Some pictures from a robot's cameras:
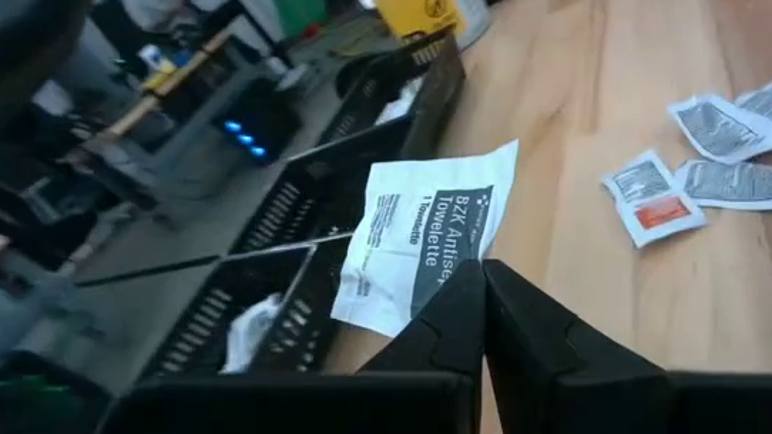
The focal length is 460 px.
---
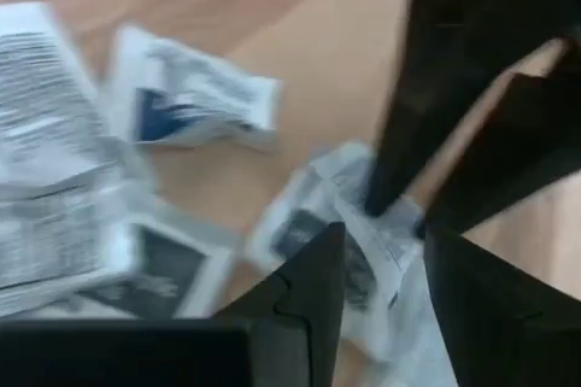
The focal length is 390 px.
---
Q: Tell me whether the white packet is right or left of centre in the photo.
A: Left
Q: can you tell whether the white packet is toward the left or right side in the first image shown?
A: Right
